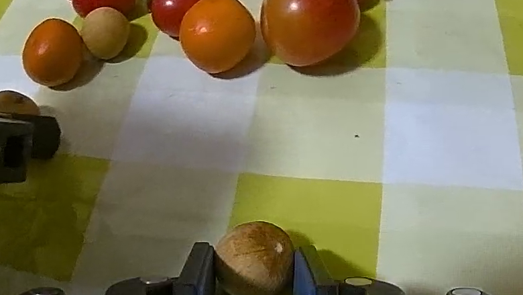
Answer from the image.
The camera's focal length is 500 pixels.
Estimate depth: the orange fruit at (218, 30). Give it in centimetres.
20.7
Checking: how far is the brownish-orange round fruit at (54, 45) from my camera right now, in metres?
0.218
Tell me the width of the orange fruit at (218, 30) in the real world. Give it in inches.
1.3
